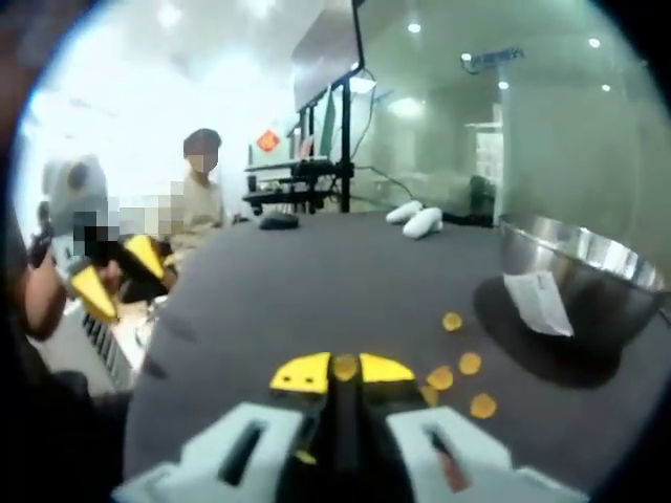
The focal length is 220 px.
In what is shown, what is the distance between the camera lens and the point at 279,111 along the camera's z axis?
2.927 metres

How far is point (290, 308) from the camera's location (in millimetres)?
193

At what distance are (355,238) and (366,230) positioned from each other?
68 millimetres

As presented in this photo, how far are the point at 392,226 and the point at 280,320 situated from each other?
0.376 meters

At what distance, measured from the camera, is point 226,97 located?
249.9 cm

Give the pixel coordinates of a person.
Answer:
(199,194)

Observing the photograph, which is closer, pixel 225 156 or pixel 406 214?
pixel 406 214

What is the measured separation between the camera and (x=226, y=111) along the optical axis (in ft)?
8.570

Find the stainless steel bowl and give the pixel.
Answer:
[587,278]

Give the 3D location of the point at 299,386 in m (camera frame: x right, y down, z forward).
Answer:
(-0.018, 0.051, 0.073)

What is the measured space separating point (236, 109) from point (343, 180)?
10.728 feet

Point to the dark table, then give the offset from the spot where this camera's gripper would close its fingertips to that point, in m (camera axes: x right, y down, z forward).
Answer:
(262, 304), offset (-0.091, -0.007, 0.069)

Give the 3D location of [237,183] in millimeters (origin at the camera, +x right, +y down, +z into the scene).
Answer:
(-1794, -1159, 3221)

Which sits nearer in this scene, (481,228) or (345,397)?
(345,397)

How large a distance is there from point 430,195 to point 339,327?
0.729m

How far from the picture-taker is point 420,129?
707 mm

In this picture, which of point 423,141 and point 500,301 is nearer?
point 500,301

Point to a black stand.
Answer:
(304,178)

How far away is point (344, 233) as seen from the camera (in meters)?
0.433

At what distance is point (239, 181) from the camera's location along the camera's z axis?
3221mm

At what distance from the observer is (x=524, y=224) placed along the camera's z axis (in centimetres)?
17.2
